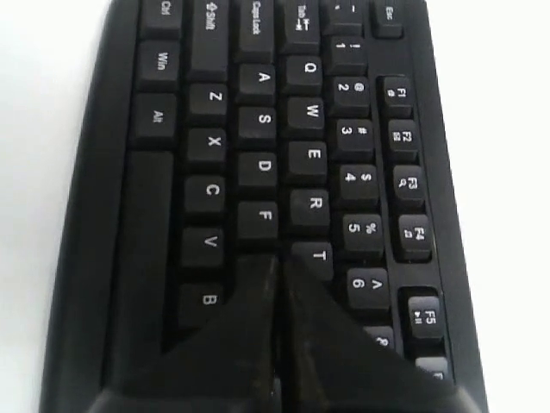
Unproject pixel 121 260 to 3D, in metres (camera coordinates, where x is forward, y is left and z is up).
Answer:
(0.145, 0.052, -0.018)

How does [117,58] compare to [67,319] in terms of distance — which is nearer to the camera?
[67,319]

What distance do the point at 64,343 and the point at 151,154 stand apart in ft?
0.225

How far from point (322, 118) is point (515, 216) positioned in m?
0.096

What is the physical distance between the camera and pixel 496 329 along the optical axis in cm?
17.0

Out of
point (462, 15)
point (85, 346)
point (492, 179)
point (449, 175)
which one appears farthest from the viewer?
point (462, 15)

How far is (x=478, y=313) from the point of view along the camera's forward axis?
0.171m

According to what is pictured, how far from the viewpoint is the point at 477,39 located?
0.678ft

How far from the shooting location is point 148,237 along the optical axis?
0.482ft

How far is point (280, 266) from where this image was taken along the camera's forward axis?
10.9 cm

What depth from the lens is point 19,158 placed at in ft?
0.540

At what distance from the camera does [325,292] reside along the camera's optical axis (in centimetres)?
9.3

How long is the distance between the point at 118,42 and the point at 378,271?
0.135m

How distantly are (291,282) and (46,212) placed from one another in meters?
0.110

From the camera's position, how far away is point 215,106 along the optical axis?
0.161 meters

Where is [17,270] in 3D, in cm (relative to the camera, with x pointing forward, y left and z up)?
(15.4, 9.2, -2.3)

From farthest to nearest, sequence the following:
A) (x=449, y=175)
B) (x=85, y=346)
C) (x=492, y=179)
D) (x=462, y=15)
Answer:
(x=462, y=15)
(x=492, y=179)
(x=449, y=175)
(x=85, y=346)

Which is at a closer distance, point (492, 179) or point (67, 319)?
point (67, 319)

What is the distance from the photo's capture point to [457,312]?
15.0cm

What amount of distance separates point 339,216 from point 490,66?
11.8 cm

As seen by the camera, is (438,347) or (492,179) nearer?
(438,347)

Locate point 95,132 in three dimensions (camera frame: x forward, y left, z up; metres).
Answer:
(0.159, 0.067, 0.028)
